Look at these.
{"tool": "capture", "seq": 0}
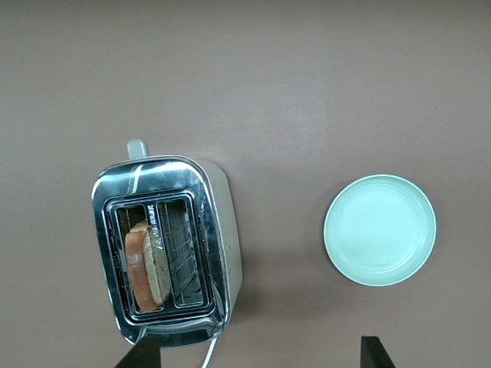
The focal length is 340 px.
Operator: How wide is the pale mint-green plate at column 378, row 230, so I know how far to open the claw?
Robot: roughly 19.8 cm
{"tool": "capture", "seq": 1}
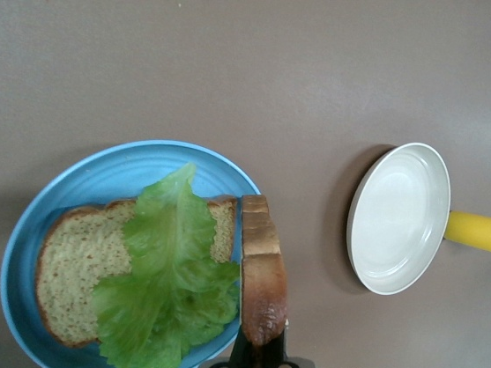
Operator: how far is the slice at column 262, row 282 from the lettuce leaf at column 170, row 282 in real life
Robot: roughly 14.7 cm
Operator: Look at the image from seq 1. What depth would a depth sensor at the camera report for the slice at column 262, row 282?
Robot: roughly 14.1 cm
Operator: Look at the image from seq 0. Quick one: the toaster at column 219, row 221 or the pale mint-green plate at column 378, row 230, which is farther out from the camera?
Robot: the pale mint-green plate
